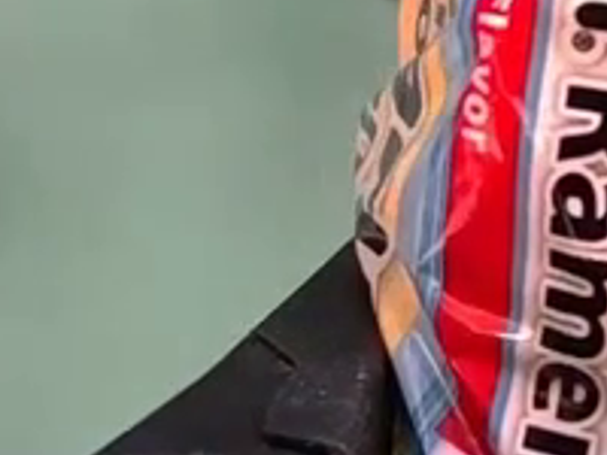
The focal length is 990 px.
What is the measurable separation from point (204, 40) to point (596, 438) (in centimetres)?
25.4

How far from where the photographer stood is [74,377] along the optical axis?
34.6 cm

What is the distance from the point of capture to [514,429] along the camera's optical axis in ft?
0.216

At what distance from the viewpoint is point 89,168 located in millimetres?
344

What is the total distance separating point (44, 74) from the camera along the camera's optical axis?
14.39 inches

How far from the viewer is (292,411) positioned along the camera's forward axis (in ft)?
0.222

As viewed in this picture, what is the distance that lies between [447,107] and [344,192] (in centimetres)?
19.4

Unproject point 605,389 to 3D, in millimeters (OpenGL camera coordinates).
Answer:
(19, -10, -63)

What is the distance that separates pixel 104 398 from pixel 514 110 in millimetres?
288

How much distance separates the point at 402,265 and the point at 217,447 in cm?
1.8

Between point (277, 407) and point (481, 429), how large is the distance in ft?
0.045

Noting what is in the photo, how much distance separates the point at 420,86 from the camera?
72mm

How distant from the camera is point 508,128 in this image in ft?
0.208

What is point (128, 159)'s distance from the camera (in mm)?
328

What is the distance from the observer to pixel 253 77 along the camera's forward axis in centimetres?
28.8

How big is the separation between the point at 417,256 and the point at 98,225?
10.97 inches

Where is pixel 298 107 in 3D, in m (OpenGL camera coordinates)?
(-0.001, 0.033, -0.274)

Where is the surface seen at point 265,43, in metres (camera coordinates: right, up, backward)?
(-0.010, 0.053, -0.284)
